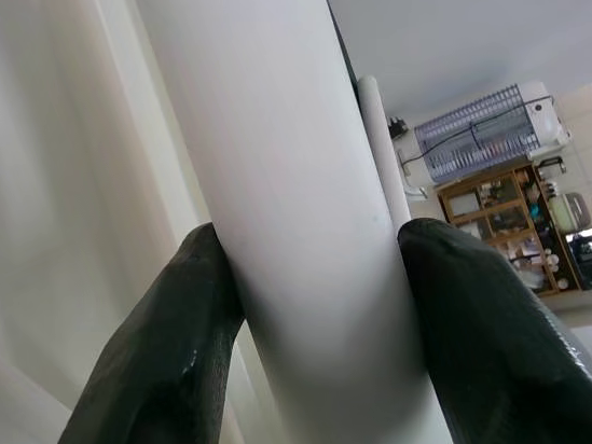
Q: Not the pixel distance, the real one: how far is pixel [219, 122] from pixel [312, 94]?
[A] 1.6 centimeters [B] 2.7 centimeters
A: A
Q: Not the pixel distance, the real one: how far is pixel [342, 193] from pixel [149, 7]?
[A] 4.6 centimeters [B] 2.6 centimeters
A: A
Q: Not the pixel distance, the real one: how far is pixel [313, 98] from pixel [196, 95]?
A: 2.0 centimeters
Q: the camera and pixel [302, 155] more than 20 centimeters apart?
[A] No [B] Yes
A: A
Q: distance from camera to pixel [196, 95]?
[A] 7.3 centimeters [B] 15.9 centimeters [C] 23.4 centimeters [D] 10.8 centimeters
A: A
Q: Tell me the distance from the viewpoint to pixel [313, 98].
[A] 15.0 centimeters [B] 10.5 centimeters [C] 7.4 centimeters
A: C
